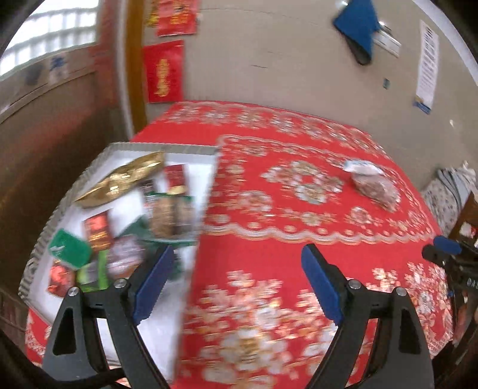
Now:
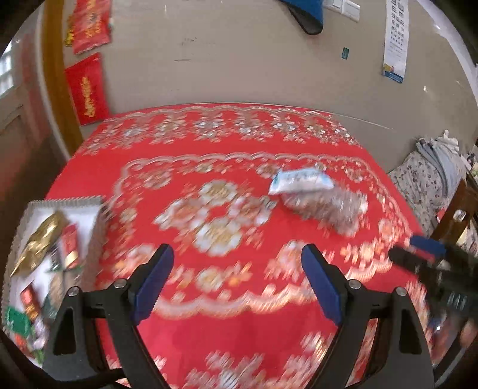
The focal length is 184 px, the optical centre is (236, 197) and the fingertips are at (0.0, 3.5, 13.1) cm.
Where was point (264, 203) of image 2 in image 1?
[336, 181]
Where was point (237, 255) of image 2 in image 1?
[326, 208]
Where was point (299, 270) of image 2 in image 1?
[365, 224]
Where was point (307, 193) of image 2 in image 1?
[366, 176]
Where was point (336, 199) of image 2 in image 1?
[383, 184]
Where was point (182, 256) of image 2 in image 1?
[289, 202]
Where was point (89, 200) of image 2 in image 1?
[201, 149]
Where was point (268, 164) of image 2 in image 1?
[333, 158]
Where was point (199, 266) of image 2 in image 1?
[302, 209]
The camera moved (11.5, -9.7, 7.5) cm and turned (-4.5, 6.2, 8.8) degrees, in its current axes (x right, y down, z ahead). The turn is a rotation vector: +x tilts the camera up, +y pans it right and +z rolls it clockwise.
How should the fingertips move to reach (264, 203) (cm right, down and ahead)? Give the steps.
Same point in image 1: (336, 181)
Lens distortion: too large to triangulate
Depth by eye: about 27.5 cm
Right of the camera = (x - centre x) * depth / focal length = (264 - 236) * 27.5 / 184 = 4.2 cm
Down from the camera = (y - centre y) * depth / focal length = (203 - 197) * 27.5 / 184 = 0.9 cm
From the fingertips = (right, down, depth) - fingertips = (4.2, 0.9, 27.5) - (0.0, 3.5, 13.1) = (4.2, -2.6, 14.4) cm
Between the fingers? no
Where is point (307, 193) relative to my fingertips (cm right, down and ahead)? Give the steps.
Same point in image 1: (366, 176)
Lens distortion: too large to triangulate
Depth by eye: about 23.5 cm
Right of the camera: about 9.6 cm
Down from the camera: about -0.5 cm
From the fingertips = (right, down, depth) - fingertips = (9.6, -0.5, 23.5) - (0.0, 3.5, 13.1) = (9.6, -4.0, 10.4) cm
Between the fingers? no
